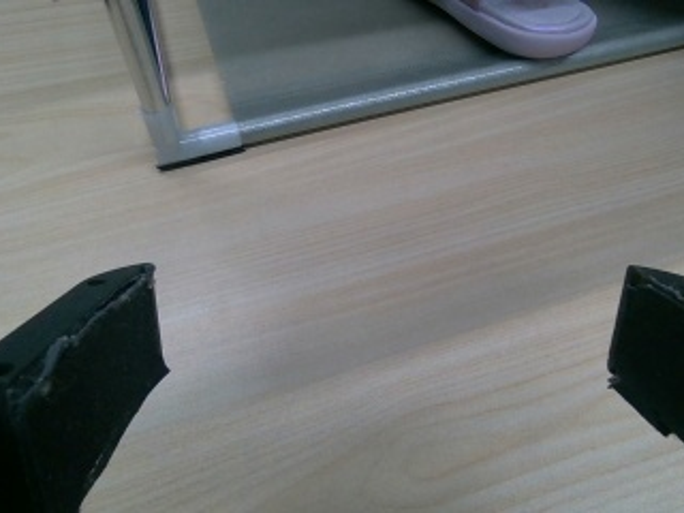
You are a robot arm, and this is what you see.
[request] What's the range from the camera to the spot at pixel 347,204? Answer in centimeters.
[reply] 18.7 centimeters.
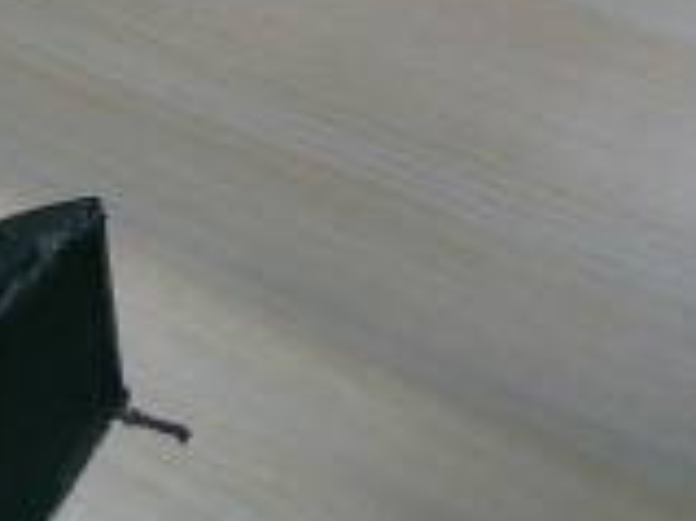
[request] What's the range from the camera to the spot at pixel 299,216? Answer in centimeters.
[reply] 18.1 centimeters.
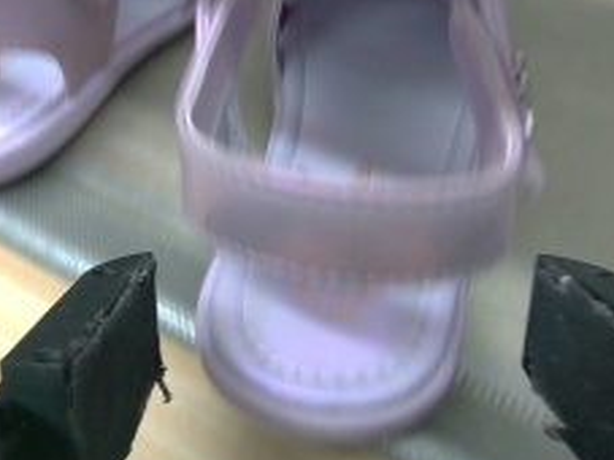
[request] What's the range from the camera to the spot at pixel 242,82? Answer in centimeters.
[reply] 18.9 centimeters.
